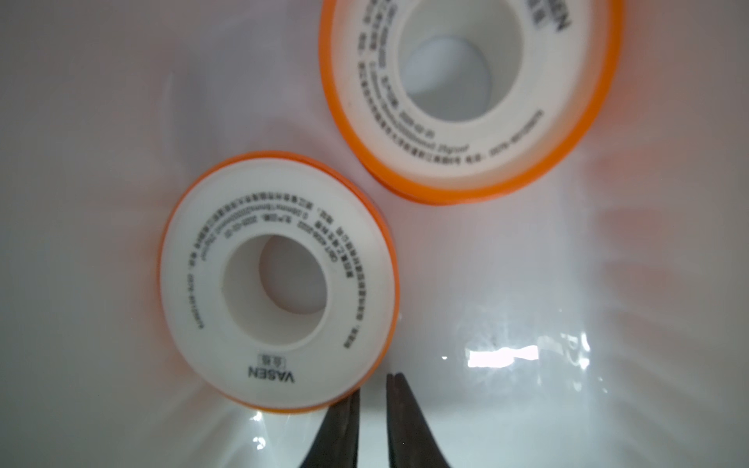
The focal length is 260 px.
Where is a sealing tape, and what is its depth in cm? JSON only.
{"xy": [282, 361], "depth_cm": 7.6}
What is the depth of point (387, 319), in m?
0.07
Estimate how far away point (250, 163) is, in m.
0.07
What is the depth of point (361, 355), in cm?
7.3
